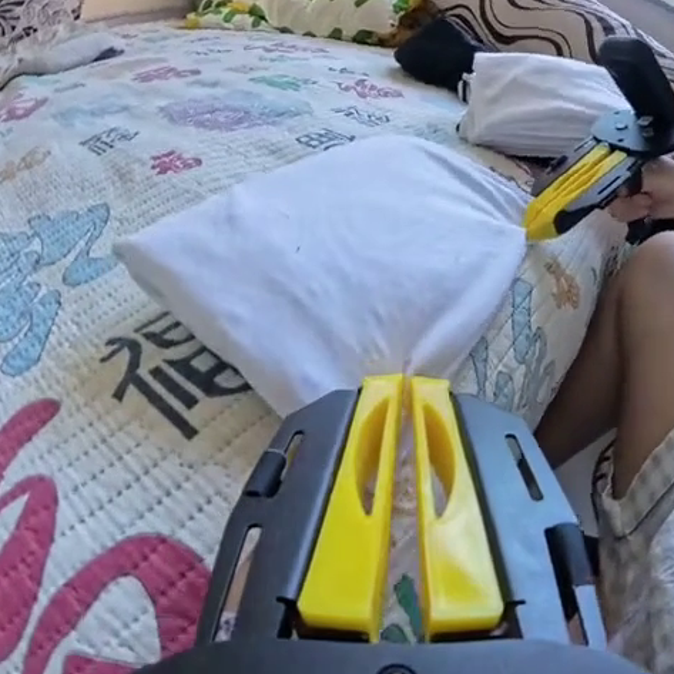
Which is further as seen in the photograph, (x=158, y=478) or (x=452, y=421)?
(x=158, y=478)

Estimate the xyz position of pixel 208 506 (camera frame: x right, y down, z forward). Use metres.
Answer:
(-0.051, 0.064, 0.142)

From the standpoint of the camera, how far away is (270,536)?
0.237 feet

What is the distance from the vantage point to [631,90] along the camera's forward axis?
9.71 inches

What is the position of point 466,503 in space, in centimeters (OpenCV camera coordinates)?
(2.6, 3.4, 7.4)

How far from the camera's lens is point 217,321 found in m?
0.18

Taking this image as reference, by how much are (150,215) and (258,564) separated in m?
0.28

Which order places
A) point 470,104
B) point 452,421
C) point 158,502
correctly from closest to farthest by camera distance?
1. point 452,421
2. point 158,502
3. point 470,104

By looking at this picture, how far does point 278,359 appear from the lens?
174 mm

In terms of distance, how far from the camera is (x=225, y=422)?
0.557 feet

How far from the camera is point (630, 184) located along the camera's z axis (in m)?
0.27

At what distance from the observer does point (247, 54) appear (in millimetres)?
760

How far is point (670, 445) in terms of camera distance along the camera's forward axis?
25.6cm

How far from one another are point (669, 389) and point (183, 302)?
1.301 ft

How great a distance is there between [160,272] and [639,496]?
40.2cm

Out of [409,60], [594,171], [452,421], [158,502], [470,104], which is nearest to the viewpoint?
[452,421]

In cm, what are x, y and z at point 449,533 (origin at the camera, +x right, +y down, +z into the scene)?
(2.1, 3.8, 6.8)

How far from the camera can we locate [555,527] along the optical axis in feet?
0.21

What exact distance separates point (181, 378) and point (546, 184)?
1.030ft

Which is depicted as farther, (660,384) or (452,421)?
(660,384)

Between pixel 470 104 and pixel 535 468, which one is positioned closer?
pixel 535 468

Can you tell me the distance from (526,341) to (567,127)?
36.3 centimetres

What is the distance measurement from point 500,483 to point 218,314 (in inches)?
5.64
